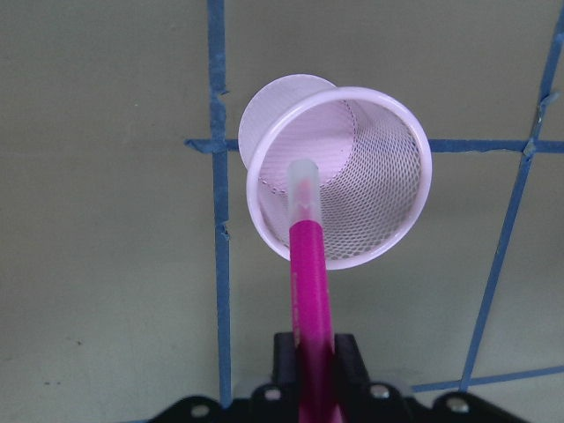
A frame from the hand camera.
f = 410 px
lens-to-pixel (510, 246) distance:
35.5 centimetres
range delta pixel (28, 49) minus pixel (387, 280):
-11.2 centimetres
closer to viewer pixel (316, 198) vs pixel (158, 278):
Pixel (316, 198)
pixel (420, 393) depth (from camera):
40.8 centimetres
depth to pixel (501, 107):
30.0 centimetres
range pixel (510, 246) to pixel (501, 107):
12.5 centimetres
